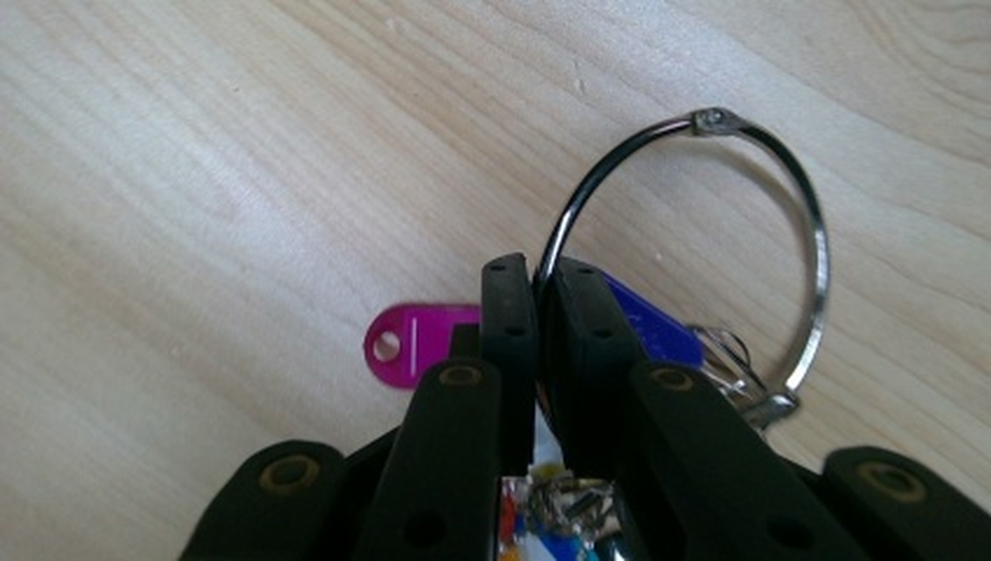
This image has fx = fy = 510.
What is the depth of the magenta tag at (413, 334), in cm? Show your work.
Physical size ≈ 2.4 cm
Opposite edges: (379, 375), (440, 304)
Apparent size = √((440 - 379)² + (375 - 304)²) = 94 px
Depth = focal length × physical size / apparent size = 510 × 2.4 / 94 = 13.0 cm
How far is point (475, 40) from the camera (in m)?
0.12
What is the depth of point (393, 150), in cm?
12.7
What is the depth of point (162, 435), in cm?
14.1
